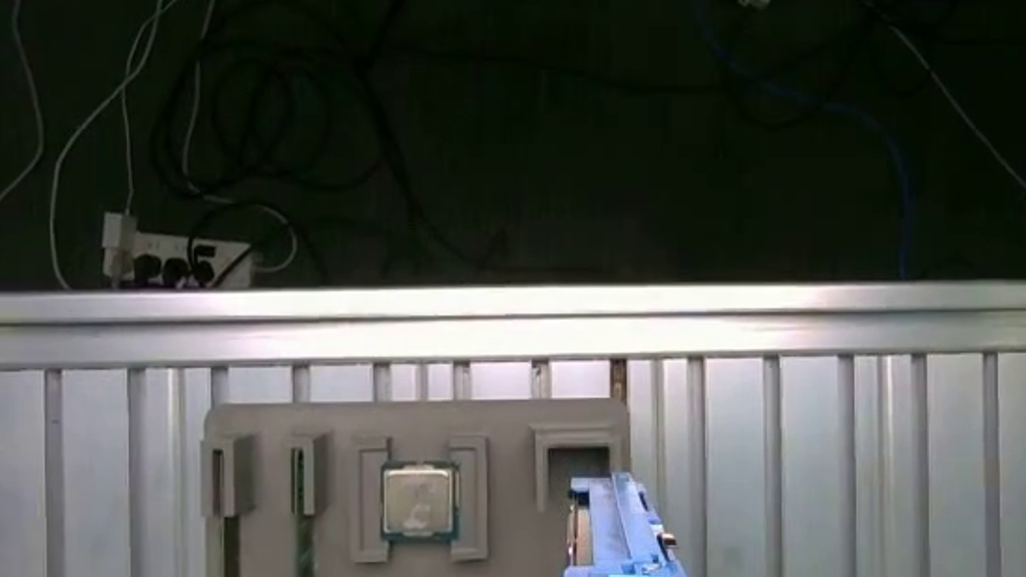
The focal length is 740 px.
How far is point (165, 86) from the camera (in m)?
1.172
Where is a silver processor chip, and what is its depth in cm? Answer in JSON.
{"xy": [420, 497], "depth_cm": 35.0}
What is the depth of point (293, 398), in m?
0.366
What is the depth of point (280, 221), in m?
1.178
